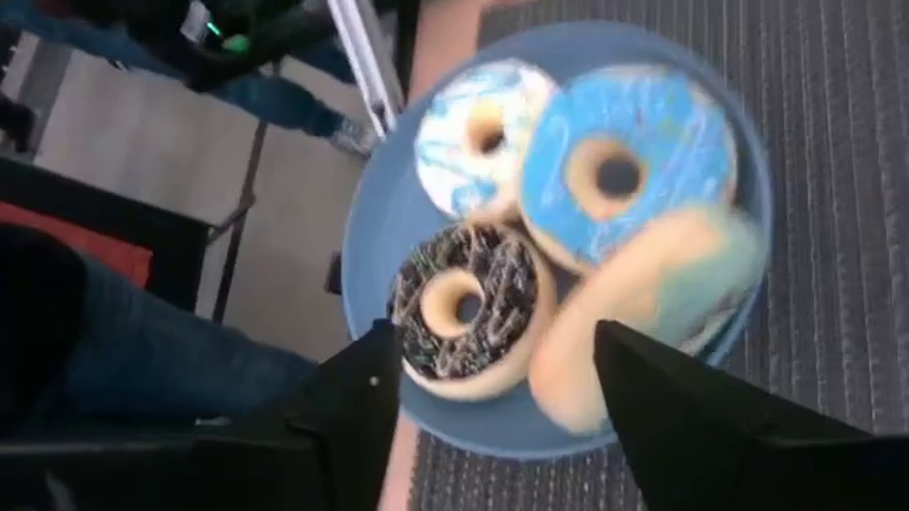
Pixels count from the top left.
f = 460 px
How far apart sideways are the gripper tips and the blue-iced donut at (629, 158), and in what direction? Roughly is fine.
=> 2 inches to the right, approximately.
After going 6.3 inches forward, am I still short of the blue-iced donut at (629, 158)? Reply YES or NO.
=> NO.
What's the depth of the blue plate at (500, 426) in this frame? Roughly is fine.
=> Estimated at 7 inches.
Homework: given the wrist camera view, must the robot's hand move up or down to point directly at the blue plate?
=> It has to go down to point at the blue plate.
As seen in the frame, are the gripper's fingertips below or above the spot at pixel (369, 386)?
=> The gripper's fingertips appear above the spot at pixel (369, 386) in the frame.
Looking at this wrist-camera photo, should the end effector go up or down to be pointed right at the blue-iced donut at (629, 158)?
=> It has to go up to point at the blue-iced donut at (629, 158).
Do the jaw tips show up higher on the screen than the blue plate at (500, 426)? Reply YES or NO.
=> YES.
